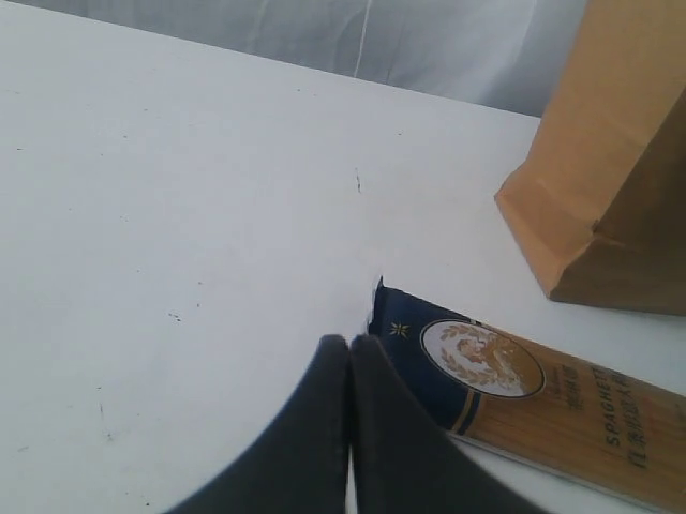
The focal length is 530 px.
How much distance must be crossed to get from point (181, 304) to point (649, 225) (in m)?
0.32

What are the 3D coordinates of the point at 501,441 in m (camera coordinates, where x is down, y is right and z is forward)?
(0.112, 0.085, 0.285)

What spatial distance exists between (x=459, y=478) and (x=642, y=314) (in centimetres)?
43.1

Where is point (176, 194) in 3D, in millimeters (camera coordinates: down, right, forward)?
(-30, -129, 412)

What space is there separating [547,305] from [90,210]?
1.133ft

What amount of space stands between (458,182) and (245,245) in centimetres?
24.8

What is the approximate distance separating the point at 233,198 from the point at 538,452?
27.8 centimetres

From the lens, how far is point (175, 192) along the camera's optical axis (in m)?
0.41

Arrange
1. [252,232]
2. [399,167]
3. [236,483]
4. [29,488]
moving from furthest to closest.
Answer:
[399,167] > [252,232] > [29,488] > [236,483]

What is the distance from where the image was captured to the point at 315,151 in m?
0.52

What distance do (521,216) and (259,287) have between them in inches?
9.76

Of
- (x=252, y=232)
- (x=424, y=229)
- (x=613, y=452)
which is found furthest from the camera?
(x=424, y=229)

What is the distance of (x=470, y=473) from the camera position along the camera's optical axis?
67 millimetres

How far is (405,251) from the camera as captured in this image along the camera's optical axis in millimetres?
423

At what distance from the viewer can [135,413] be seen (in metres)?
0.27

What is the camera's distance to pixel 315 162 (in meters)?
0.50

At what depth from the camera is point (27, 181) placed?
383mm

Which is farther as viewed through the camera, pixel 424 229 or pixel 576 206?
pixel 424 229

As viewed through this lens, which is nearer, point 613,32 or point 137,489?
point 137,489

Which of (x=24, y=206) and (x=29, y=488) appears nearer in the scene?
(x=29, y=488)

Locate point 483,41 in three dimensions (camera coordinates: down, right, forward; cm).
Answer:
(-27.1, 20.0, 75.1)

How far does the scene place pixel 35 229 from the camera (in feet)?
1.14

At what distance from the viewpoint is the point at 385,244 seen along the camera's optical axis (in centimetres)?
42.4
